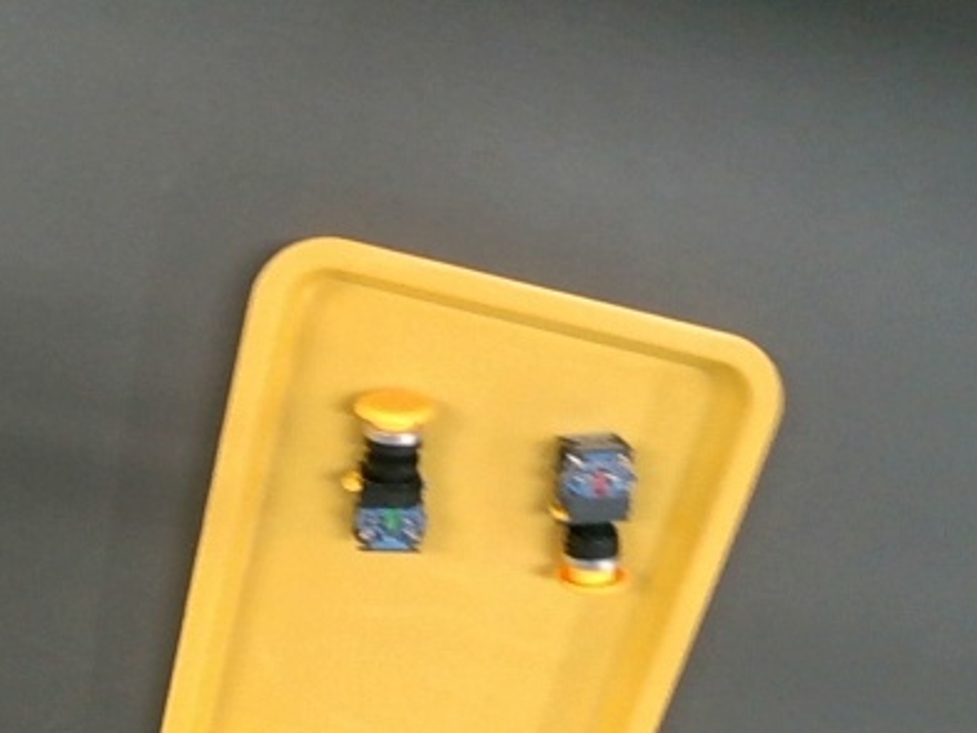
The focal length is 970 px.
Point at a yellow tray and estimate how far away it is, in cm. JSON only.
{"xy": [409, 704], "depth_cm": 55.9}
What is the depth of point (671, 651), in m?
0.522
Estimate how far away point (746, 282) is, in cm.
48.6
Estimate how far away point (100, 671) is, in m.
0.552
